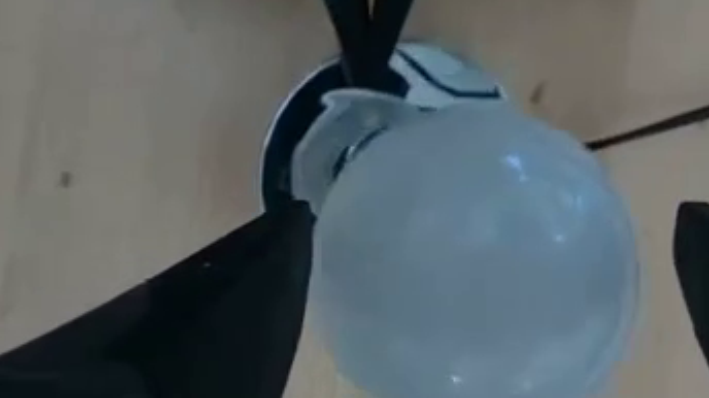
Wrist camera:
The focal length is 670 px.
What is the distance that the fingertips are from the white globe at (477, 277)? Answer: 1 centimeter
